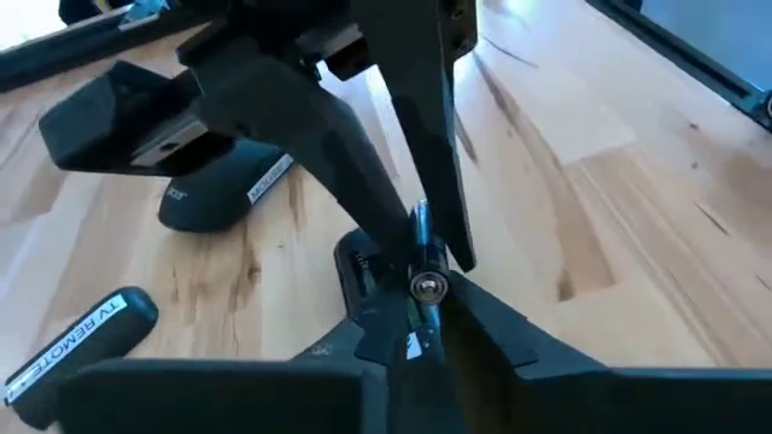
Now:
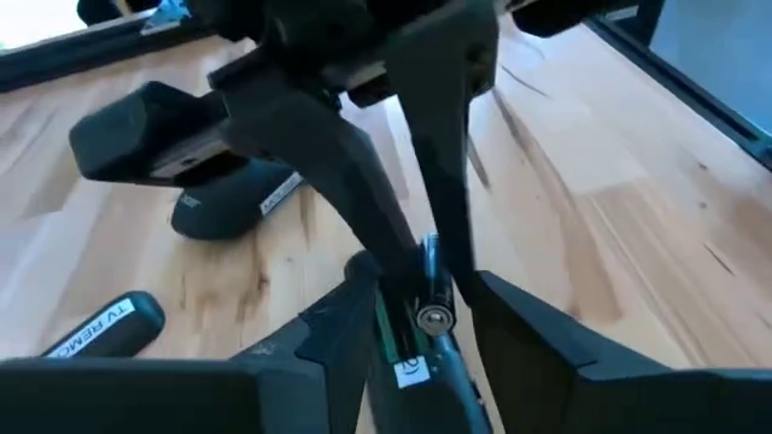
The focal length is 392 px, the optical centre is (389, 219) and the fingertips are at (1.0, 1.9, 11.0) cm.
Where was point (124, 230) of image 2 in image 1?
[113, 228]
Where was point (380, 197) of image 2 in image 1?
[366, 166]
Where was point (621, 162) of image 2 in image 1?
[610, 127]
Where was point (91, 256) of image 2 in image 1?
[81, 255]
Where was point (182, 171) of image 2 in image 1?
[163, 159]
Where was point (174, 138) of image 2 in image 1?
[149, 122]
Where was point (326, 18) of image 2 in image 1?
out of view
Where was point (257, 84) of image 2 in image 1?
[228, 56]
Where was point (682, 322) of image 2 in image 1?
[677, 285]
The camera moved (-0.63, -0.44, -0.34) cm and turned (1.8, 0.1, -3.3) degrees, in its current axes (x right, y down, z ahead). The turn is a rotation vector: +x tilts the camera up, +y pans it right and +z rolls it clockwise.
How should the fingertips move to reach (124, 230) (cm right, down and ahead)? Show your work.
Same point in image 1: (113, 228)
Lens distortion: small
Corrected for the turn = (113, 228) rotated by (-1.8, -0.1, 3.3) degrees = (111, 224)
Disparity in x = 111 - 124 = -13 px
Pixels from centre = 111 - 389 = -278 px
Depth = (focal length × move right - pixels from centre × move ahead) / disparity = (392 × (-0.63) - (-278) × (-0.34)) / (-13) = (-246.96 - 94.52) / (-13) = -341.48 / (-13) = 26.3 cm
Right of the camera ≈ -18.0 cm
Down from the camera ≈ 0.8 cm
Offset = (right, down, depth) - fingertips = (-18.0, 0.8, 26.3) - (1.0, 1.9, 11.0) = (-19.0, -1.1, 15.3) cm
Is that point where the fingertips would close? no
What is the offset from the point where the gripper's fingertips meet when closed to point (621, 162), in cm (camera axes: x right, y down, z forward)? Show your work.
Same point in image 1: (610, 127)
Lens distortion: small
Corrected for the turn = (610, 127) rotated by (-1.8, -0.1, 3.3) degrees = (612, 153)
Disparity in x = 612 - 621 = -9 px, too small to triangulate
Depth by eye ≈ 22.0 cm
Right of the camera ≈ 13.2 cm
Down from the camera ≈ -3.3 cm
Offset = (right, down, depth) - fingertips = (13.2, -3.3, 22.0) - (1.0, 1.9, 11.0) = (12.2, -5.2, 11.0) cm
Is that point where the fingertips would close? no
